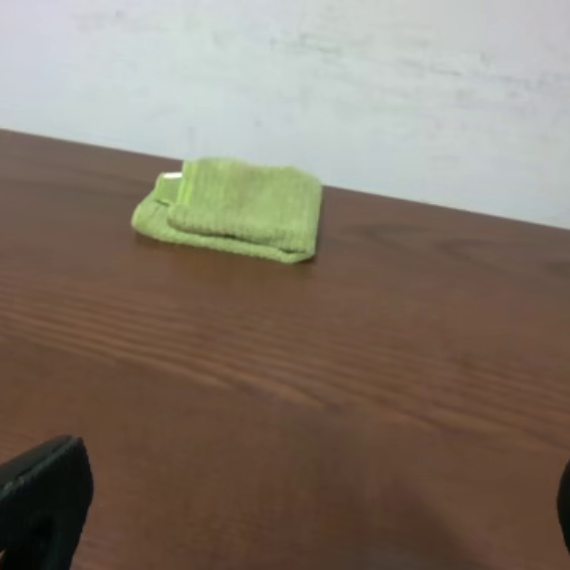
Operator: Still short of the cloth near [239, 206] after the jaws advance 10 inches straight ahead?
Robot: yes
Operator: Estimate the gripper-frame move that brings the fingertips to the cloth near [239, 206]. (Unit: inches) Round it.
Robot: left: 3, down: 3 and forward: 16
